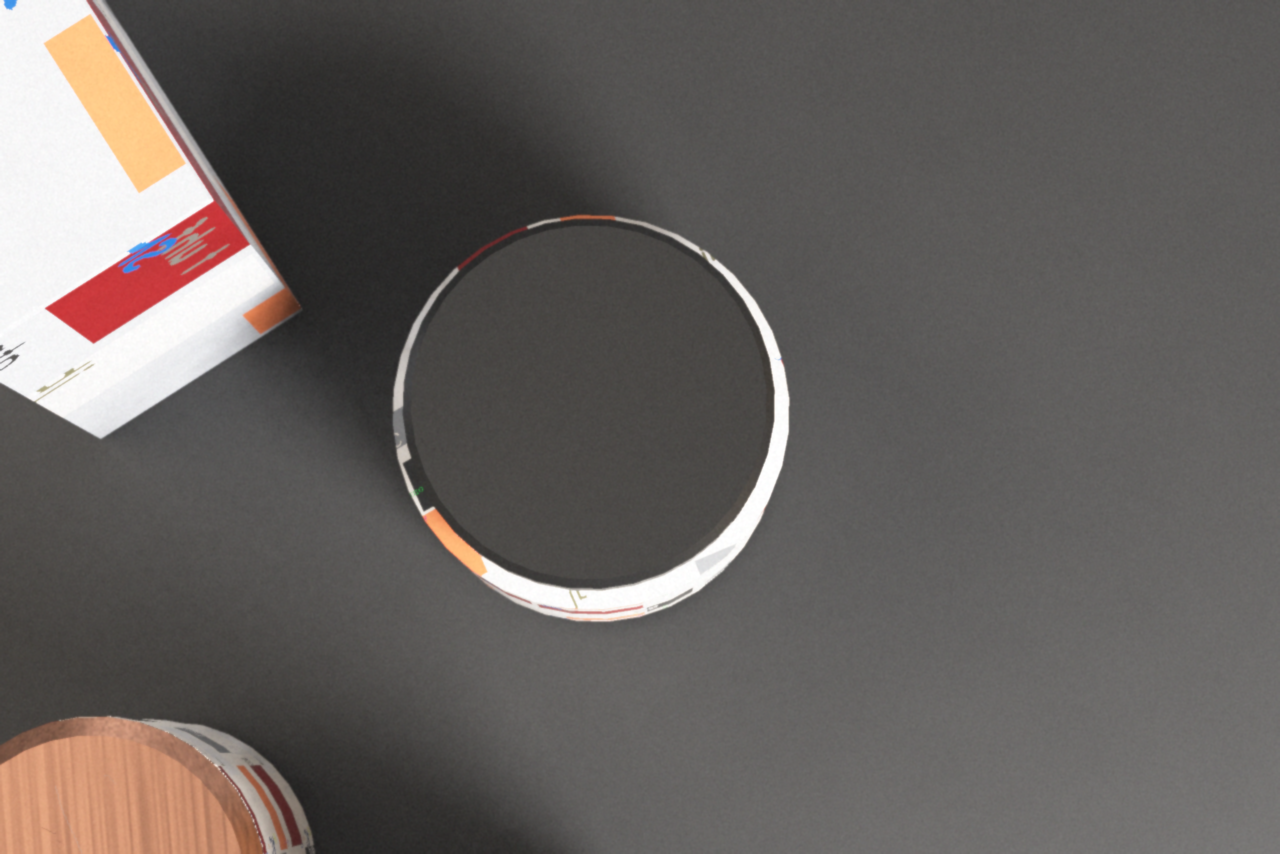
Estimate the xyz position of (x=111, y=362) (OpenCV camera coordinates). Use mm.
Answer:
(-118, -14, 744)

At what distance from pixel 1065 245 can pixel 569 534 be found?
17.2 cm

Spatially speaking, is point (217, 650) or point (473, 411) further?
point (217, 650)

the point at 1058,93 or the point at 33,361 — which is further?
the point at 1058,93

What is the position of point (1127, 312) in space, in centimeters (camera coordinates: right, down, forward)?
(12.1, -2.8, 82.3)

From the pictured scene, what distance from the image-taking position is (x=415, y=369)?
0.727 meters

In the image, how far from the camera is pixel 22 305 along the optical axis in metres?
0.658

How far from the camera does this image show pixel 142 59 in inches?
32.57

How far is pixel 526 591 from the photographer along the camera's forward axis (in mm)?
741

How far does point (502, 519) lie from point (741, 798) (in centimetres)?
12.5

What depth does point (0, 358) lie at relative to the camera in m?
0.676

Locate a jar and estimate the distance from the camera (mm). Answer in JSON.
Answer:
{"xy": [591, 416], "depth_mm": 726}

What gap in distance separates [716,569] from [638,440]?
6.2 centimetres

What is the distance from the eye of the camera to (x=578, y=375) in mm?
727

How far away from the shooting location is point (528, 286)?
28.70 inches

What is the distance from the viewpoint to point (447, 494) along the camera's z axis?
0.724 meters

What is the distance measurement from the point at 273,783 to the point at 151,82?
16.6cm

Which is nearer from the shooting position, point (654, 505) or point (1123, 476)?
point (654, 505)
